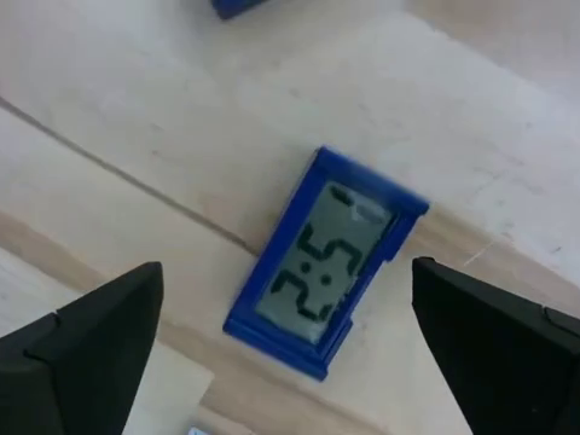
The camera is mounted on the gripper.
Operator: Which is closer to the camera if you compare the spot at pixel (500, 390) and the spot at pixel (157, 358)?
Robot: the spot at pixel (500, 390)
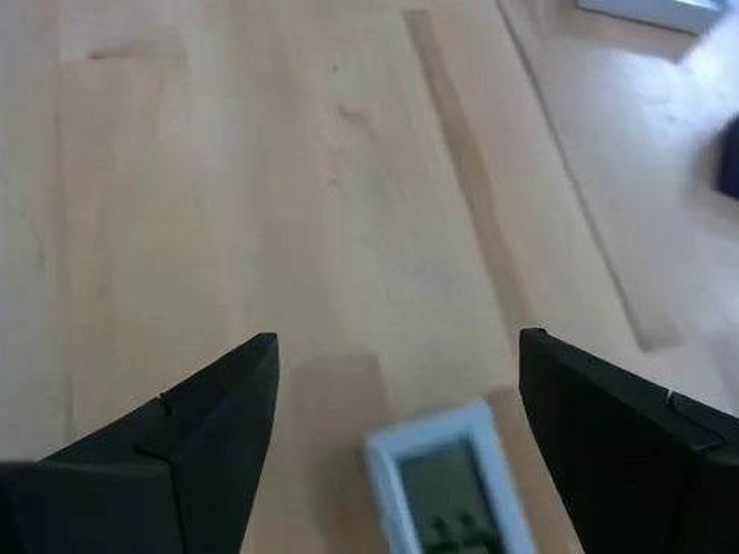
Operator: Which is closer to the camera if you compare the spot at pixel (26, 385) and the spot at pixel (220, 471)?
Robot: the spot at pixel (220, 471)
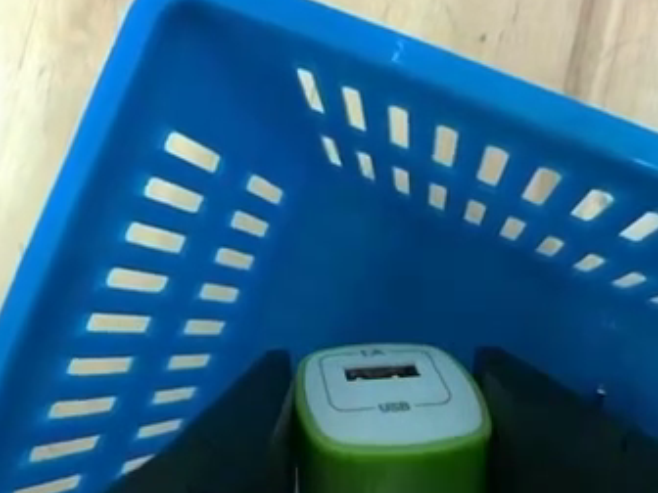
Operator: Which is closer to the camera if you compare the spot at pixel (102, 214) and the spot at pixel (349, 292)?
Robot: the spot at pixel (102, 214)
